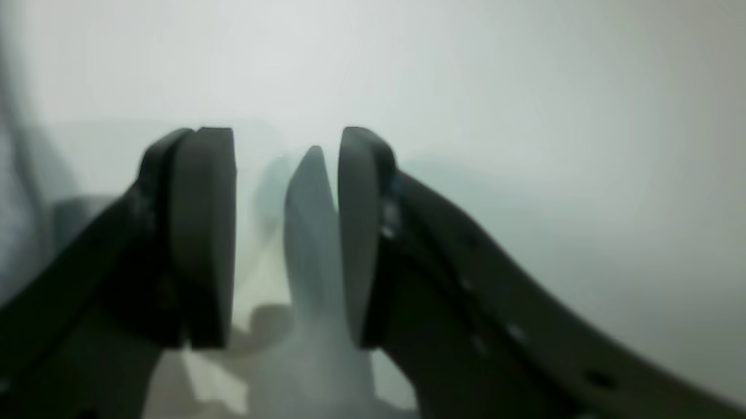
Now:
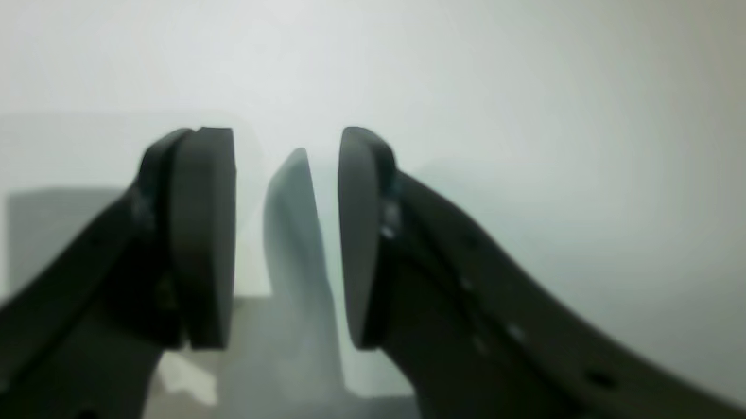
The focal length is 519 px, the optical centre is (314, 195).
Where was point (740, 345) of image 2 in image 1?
out of view
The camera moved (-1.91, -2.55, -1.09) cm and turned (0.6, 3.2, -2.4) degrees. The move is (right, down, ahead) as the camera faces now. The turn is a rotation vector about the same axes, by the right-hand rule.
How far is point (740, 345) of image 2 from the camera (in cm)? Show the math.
Same point in image 1: out of view, so can't triangulate
Depth by eye ≈ 18.2 cm
